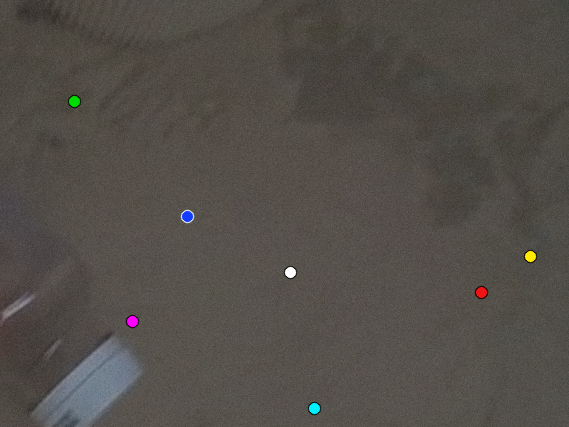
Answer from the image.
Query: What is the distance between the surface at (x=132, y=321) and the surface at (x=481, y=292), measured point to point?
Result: 7.2 inches
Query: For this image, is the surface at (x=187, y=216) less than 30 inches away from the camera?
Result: yep
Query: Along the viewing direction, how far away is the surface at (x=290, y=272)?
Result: 15.7 inches
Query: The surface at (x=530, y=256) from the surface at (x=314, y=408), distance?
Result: 6.4 inches
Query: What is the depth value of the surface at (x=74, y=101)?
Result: 15.4 inches
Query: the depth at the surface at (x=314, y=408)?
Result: 14.6 inches
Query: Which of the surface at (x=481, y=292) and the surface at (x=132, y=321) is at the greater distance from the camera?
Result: the surface at (x=481, y=292)
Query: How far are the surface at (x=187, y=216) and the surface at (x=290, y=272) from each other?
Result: 2.1 inches
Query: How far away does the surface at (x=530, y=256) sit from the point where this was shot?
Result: 18.6 inches
